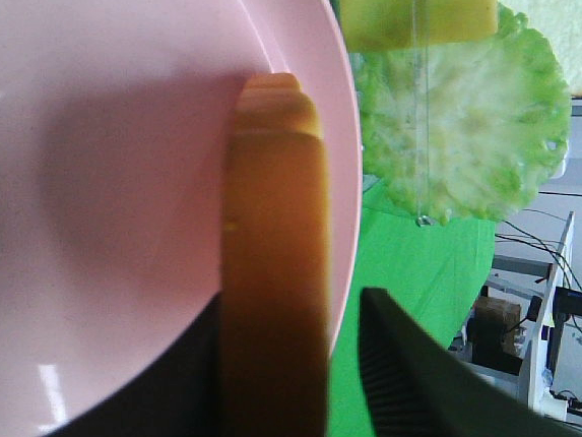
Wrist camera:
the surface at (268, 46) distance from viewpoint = 189 millimeters
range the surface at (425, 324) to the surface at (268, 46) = 340 millimeters
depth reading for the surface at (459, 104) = 233 millimeters
